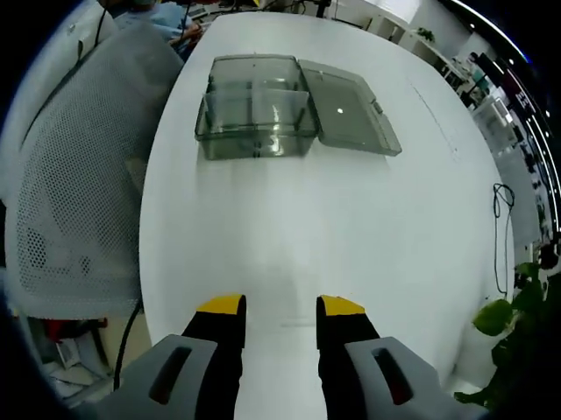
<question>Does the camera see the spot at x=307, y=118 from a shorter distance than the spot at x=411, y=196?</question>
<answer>Yep.</answer>
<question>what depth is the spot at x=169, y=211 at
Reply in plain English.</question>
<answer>The camera's distance to the spot at x=169, y=211 comes out to 167 mm.</answer>
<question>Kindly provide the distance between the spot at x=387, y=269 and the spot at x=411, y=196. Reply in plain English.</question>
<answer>Between the spot at x=387, y=269 and the spot at x=411, y=196, the distance is 110 mm.</answer>
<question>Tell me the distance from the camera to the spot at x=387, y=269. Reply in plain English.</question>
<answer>The z-distance from the camera to the spot at x=387, y=269 is 178 mm.</answer>
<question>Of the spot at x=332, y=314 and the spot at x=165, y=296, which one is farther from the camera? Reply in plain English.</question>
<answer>Of the two, the spot at x=165, y=296 and the spot at x=332, y=314, the farther is the spot at x=165, y=296.</answer>
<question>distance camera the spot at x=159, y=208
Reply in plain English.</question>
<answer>The distance from the camera to the spot at x=159, y=208 is 166 mm.</answer>
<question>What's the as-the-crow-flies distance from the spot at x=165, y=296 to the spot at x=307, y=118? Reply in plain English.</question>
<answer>Measured in 3D, the distance from the spot at x=165, y=296 to the spot at x=307, y=118 is 236 mm.</answer>
